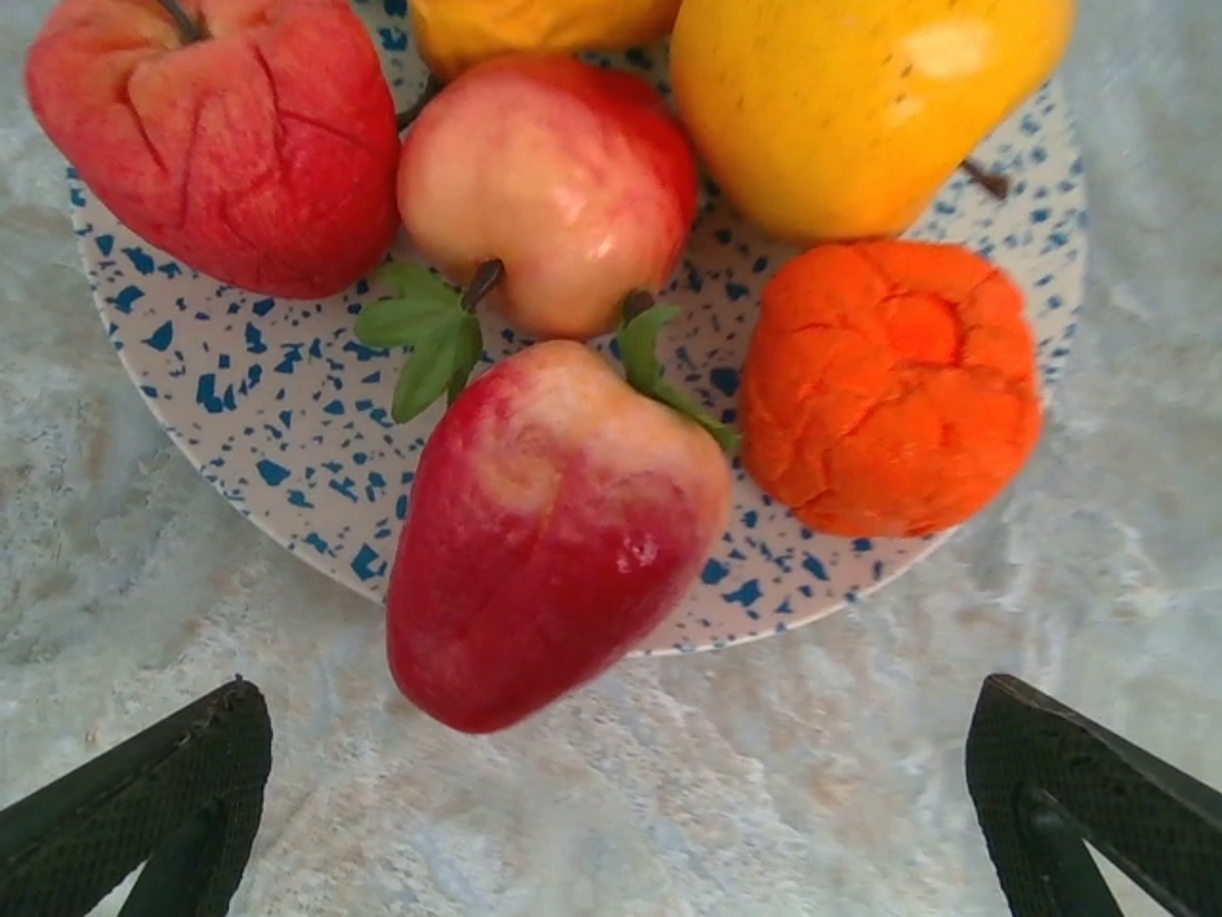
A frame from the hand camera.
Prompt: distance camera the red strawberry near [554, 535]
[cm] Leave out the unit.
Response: 12.5

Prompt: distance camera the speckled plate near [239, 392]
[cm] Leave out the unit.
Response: 16.5

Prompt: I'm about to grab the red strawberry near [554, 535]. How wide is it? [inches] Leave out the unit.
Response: 2.0

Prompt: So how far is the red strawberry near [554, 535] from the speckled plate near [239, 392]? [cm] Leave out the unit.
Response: 8.8

